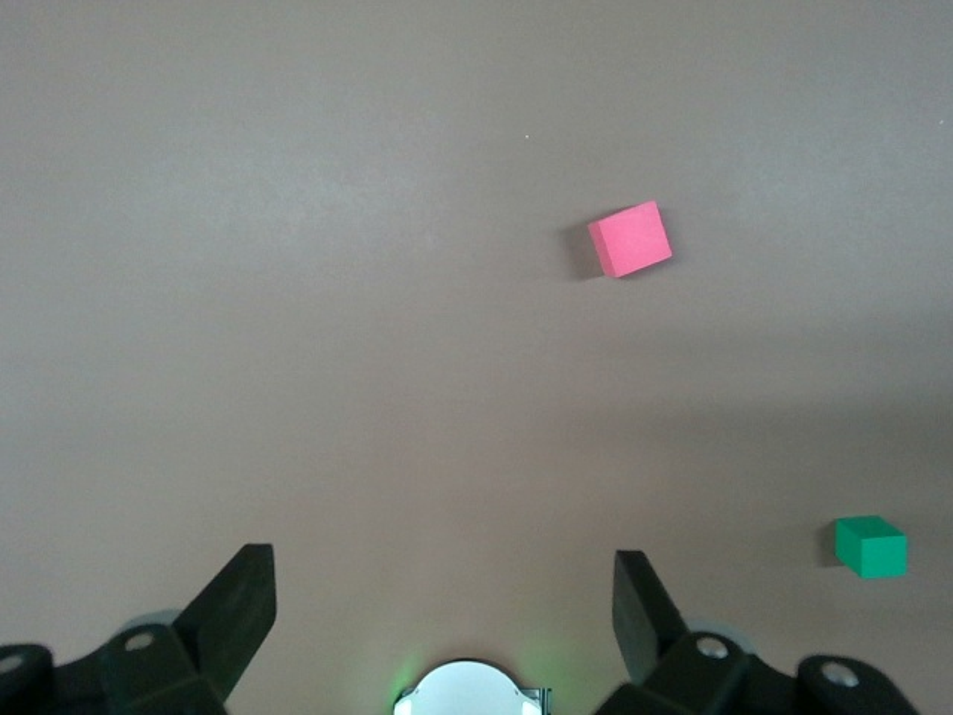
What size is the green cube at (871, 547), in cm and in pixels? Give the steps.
Physical size ≈ 7.0 cm
Edges: (871, 516), (871, 577)
Size in pixels = 577 - 516 = 61 px
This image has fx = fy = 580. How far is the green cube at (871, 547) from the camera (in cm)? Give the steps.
Depth = focal length × physical size / size in pixels = 580 × 7.0 / 61 = 66.6 cm
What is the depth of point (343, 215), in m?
0.63
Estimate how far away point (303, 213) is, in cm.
63.4
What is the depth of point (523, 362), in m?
0.66
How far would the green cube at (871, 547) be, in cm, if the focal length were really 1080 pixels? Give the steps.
Depth = focal length × physical size / size in pixels = 1080 × 7.0 / 61 = 123.9 cm
